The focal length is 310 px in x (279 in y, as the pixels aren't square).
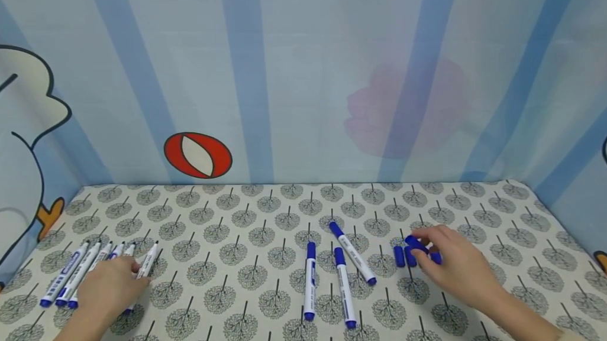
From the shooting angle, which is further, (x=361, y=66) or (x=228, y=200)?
(x=228, y=200)

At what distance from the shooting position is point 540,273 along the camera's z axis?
0.53 meters

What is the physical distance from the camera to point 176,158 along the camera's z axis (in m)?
0.64

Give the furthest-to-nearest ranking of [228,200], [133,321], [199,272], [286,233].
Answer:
[228,200] > [286,233] > [199,272] > [133,321]

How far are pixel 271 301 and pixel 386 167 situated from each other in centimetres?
38.6

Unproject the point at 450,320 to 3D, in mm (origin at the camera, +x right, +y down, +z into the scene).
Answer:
(218, 248, 463)

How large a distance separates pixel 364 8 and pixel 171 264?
54.9cm

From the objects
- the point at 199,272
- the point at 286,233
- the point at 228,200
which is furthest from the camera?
the point at 228,200

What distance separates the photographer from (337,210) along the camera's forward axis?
63.3 centimetres

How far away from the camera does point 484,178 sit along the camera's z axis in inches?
27.80

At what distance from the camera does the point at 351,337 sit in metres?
0.44

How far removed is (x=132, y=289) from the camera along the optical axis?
0.42 meters

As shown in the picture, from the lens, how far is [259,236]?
0.58 m

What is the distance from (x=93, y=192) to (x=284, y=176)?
1.381ft

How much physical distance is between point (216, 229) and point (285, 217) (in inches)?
5.39

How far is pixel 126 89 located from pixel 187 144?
0.15 m

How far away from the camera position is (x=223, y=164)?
65.3cm

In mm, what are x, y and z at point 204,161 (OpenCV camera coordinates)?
(-211, -20, 645)

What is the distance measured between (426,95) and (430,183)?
0.24 m

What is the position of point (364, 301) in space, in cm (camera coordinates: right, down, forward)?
(9.6, 22.9, 48.5)

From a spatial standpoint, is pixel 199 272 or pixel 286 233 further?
pixel 286 233

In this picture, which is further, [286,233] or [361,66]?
[286,233]

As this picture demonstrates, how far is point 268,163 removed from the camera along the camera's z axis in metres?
0.66
